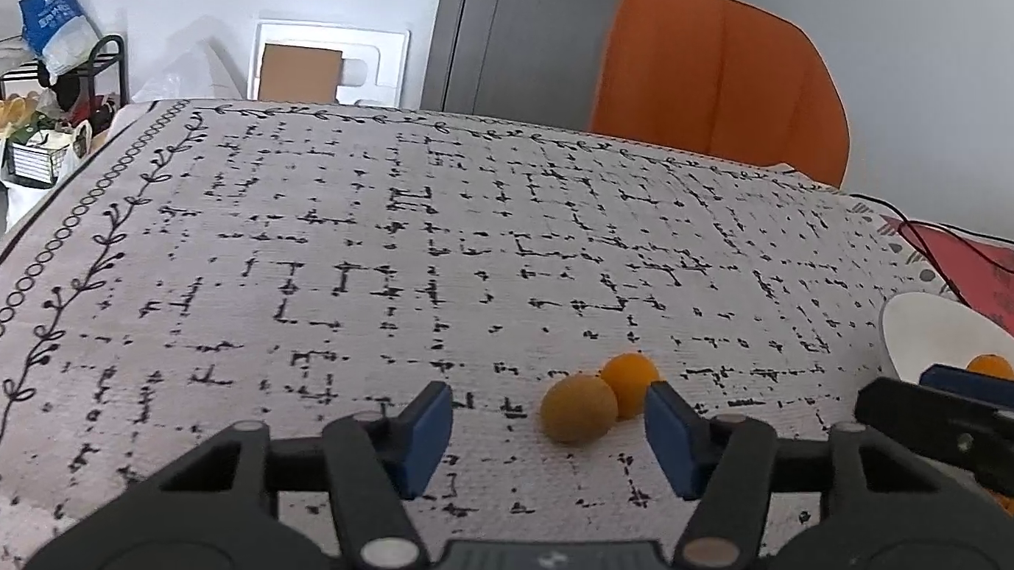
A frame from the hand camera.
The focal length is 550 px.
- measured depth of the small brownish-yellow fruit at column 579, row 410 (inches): 7.4
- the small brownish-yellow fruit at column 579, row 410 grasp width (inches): 1.1
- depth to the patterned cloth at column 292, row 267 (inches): 9.1
